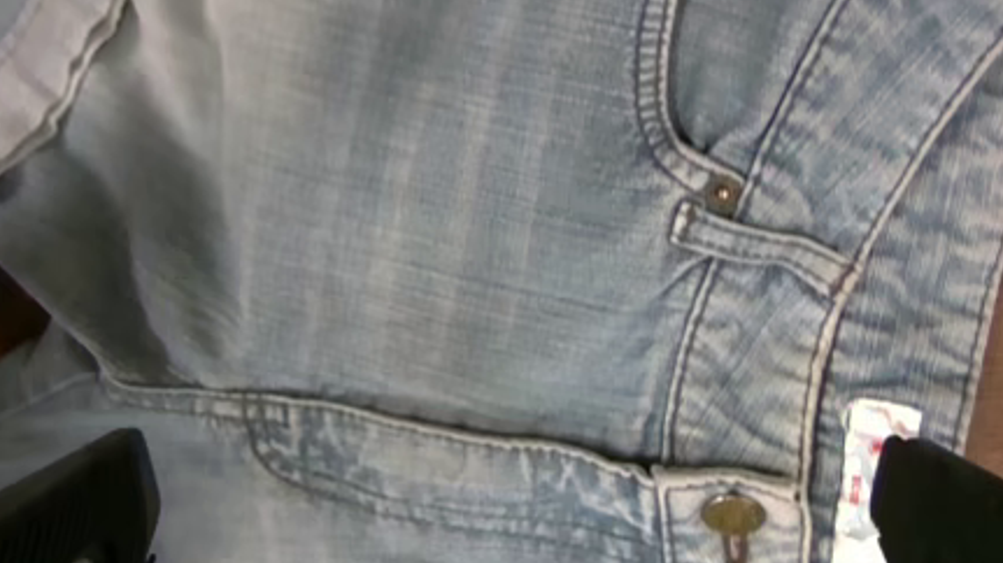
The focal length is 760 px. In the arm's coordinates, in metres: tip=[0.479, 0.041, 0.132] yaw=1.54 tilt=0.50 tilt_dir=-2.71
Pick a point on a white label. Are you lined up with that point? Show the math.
White label: pixel (876, 417)
Spot straight below the gripper: (642, 313)
Offset right in the picture ≈ 0.067 m
Offset up in the picture ≈ -0.028 m
Picture right, in the arm's axes = (cos(yaw), sin(yaw)) = (cos(1.54), sin(1.54)) = (0.031, 1.000)
Picture up, in the arm's axes = (-sin(yaw), cos(yaw)) = (-1.000, 0.031)
Move = offset right × picture right + offset up × picture up = 0.067 × (0.031, 1.000) + (-0.028) × (-1.000, 0.031) = (0.030, 0.066) m
New position = tip + move = (0.479, 0.041) + (0.030, 0.066) = (0.509, 0.107) m
Length of the move = √(0.030² + 0.066²) = 0.072 m
Lined up (within 0.02 m)? 0.072 ≥ 0.02, so no
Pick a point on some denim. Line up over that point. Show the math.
Denim: pixel (468, 103)
Spot straight below the gripper: (642, 313)
Offset right in the picture ≈ -0.057 m
Offset up in the picture ≈ 0.066 m
Picture right, in the arm's axes = (cos(yaw), sin(yaw)) = (cos(1.54), sin(1.54)) = (0.031, 1.000)
Picture up, in the arm's axes = (-sin(yaw), cos(yaw)) = (-1.000, 0.031)
Move = offset right × picture right + offset up × picture up = -0.057 × (0.031, 1.000) + 0.066 × (-1.000, 0.031) = (-0.068, -0.055) m
New position = tip + move = (0.479, 0.041) + (-0.068, -0.055) = (0.411, -0.014) m
Length of the move = √((-0.068)² + (-0.055)²) = 0.087 m
Already lined up (within 0.02 m)? 0.087 ≥ 0.02, so no
